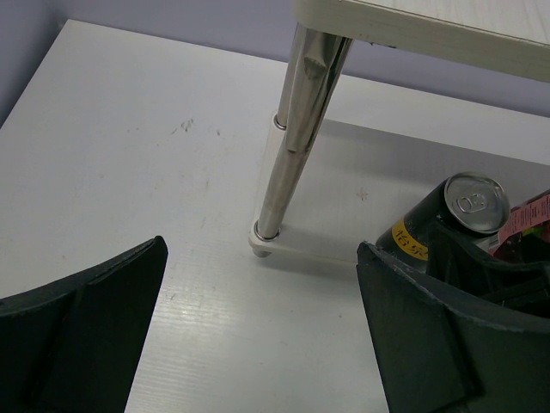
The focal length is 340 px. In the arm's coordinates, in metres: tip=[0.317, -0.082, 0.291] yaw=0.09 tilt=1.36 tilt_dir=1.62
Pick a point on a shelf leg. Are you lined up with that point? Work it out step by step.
Shelf leg: pixel (321, 53)
Where the gripper would land, going straight down: (231, 329)
Offset right in the picture ≈ 0.022 m
Offset up in the picture ≈ 0.084 m
Picture right, in the arm's axes = (cos(yaw), sin(yaw)) = (cos(0.09), sin(0.09)) = (0.996, 0.090)
Picture up, in the arm's axes = (-sin(yaw), cos(yaw)) = (-0.090, 0.996)
Move = offset right × picture right + offset up × picture up = 0.022 × (0.996, 0.090) + 0.084 × (-0.090, 0.996) = (0.014, 0.086) m
New position = tip + move = (0.317, -0.082) + (0.014, 0.086) = (0.331, 0.004) m
Distance to move = √(0.014² + 0.086²) = 0.087 m
Lined up (within 0.02 m)? 0.087 ≥ 0.02, so no
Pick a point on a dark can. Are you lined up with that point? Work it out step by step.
Dark can: pixel (468, 201)
Where the gripper would land, going straight down: (231, 329)
Offset right in the picture ≈ 0.170 m
Offset up in the picture ≈ 0.073 m
Picture right, in the arm's axes = (cos(yaw), sin(yaw)) = (cos(0.09), sin(0.09)) = (0.996, 0.090)
Picture up, in the arm's axes = (-sin(yaw), cos(yaw)) = (-0.090, 0.996)
Move = offset right × picture right + offset up × picture up = 0.170 × (0.996, 0.090) + 0.073 × (-0.090, 0.996) = (0.163, 0.088) m
New position = tip + move = (0.317, -0.082) + (0.163, 0.088) = (0.480, 0.006) m
Distance to move = √(0.163² + 0.088²) = 0.185 m
Lined up (within 0.02 m)? 0.185 ≥ 0.02, so no
